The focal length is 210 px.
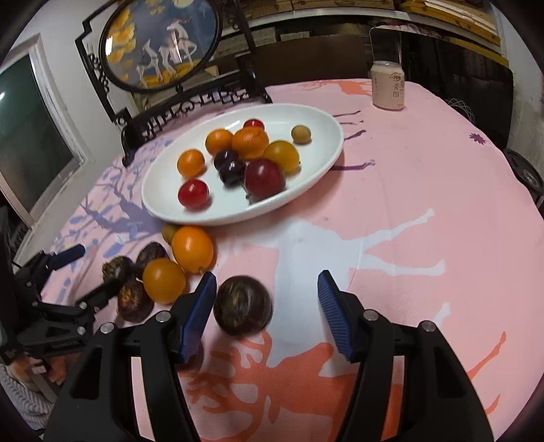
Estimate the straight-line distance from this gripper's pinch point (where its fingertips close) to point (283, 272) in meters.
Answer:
0.023

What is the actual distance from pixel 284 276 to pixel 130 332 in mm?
109

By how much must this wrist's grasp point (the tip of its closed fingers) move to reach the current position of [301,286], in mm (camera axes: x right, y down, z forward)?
(21, 8, 11)

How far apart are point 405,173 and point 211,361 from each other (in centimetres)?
24.2

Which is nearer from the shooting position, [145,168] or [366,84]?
[145,168]

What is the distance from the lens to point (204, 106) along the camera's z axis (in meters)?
0.527

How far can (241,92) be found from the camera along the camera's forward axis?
0.442 m

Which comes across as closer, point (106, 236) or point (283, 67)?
point (106, 236)

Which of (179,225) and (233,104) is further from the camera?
(233,104)

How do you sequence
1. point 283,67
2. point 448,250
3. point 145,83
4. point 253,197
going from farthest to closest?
point 283,67 → point 145,83 → point 253,197 → point 448,250

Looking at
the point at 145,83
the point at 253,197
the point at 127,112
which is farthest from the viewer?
the point at 127,112

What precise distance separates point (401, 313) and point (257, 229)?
134 millimetres

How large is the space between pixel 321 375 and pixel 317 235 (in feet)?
0.345

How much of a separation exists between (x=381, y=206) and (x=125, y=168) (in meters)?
0.529

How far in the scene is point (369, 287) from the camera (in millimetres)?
125

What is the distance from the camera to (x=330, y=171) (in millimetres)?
213

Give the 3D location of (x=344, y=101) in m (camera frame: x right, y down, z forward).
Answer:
(0.149, -0.238, 0.344)

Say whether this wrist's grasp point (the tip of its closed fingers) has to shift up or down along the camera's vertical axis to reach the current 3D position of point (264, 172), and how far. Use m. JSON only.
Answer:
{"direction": "up", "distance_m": 0.079}

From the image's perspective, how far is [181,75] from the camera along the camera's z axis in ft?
1.212

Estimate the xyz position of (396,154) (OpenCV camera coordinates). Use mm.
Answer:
(150, -80, 204)

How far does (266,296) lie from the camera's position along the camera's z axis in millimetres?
127

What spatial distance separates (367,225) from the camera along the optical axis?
0.517 ft

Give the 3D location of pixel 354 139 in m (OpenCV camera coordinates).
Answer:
(0.110, -0.107, 0.239)

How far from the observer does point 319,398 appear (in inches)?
3.42

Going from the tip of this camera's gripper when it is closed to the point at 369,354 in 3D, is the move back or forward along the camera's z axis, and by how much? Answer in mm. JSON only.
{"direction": "back", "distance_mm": 75}

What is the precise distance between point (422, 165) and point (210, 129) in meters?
0.315

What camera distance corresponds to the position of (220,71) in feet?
3.157
